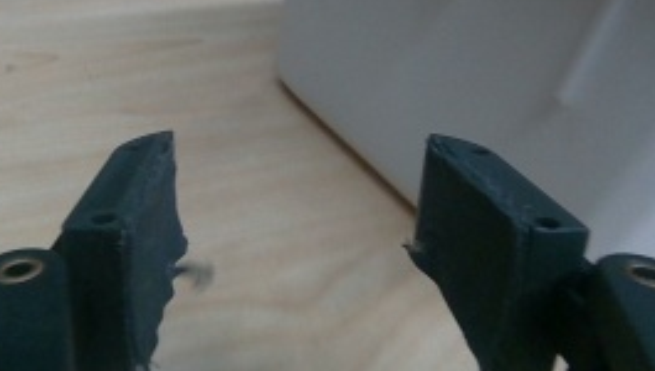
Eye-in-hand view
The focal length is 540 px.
How far do you reckon the box wall at (x=515, y=21) is from the spot at pixel (x=231, y=275)? Give it in cm. -> ~10.8 centimeters
The spot at pixel (x=554, y=60) from the spot at pixel (x=453, y=288), distance? Give it in cm. -> ~8.1 centimeters
Please report the distance between the lens and the spot at pixel (x=352, y=85). Give it in cm. -> ~20.7 centimeters
